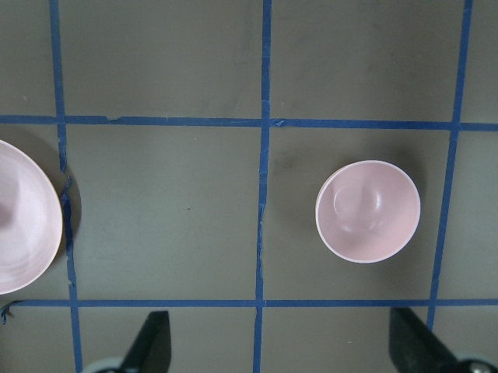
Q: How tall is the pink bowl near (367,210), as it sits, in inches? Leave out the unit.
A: 1.9
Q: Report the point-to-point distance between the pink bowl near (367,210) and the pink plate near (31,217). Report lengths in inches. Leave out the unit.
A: 16.2
